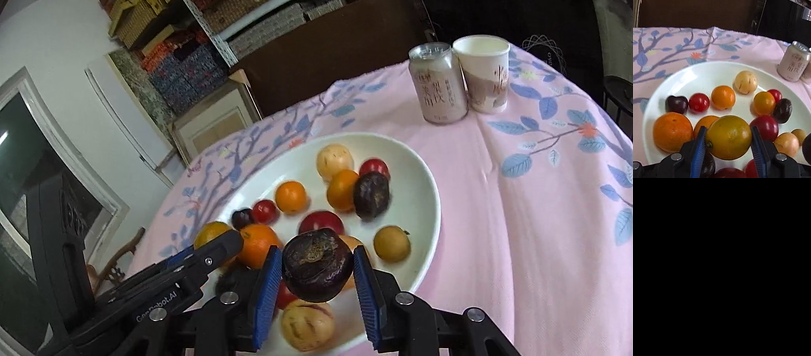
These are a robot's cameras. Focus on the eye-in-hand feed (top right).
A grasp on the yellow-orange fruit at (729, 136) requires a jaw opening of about 3.6 cm.
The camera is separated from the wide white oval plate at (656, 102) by 17.0 cm.
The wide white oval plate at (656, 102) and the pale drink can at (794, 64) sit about 29.9 cm from each other.
